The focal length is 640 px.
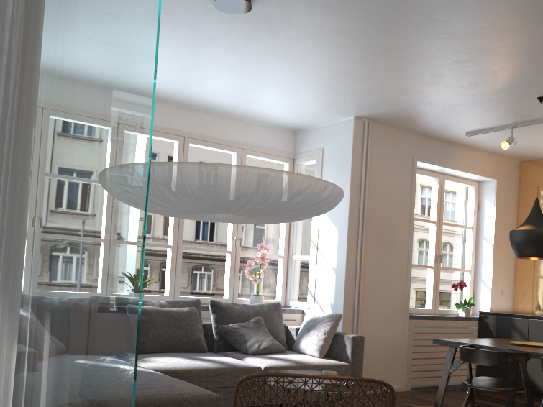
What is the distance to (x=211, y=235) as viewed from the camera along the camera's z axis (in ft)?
182

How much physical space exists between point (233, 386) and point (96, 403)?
9.14 ft

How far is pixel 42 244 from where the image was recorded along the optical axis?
2.85 m

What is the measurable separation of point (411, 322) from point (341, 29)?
3581 mm

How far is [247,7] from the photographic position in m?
4.05

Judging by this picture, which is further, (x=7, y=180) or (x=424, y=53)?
(x=424, y=53)

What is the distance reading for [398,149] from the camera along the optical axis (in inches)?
269

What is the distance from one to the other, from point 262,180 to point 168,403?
1.32m

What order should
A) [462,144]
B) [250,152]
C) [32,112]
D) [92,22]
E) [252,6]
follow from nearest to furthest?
[92,22], [32,112], [252,6], [250,152], [462,144]

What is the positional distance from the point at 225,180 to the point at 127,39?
3.54 feet

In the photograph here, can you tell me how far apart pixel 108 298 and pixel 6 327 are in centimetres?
87

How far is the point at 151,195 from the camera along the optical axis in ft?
11.3

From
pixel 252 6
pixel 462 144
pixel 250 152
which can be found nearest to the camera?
pixel 252 6

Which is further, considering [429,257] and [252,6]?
[429,257]

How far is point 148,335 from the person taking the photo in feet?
16.7

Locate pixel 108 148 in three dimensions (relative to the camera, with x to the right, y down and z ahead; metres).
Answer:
(-0.58, -0.19, 2.30)

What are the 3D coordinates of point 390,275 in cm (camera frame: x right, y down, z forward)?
(125, 75, 666)

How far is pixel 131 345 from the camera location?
77.2 inches

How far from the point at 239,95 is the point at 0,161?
3113 millimetres

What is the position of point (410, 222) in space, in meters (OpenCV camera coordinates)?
(1.49, 0.21, 6.87)

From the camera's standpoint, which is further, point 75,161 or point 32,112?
point 32,112

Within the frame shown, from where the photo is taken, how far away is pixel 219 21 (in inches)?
172

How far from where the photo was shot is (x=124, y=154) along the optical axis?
85.7 inches
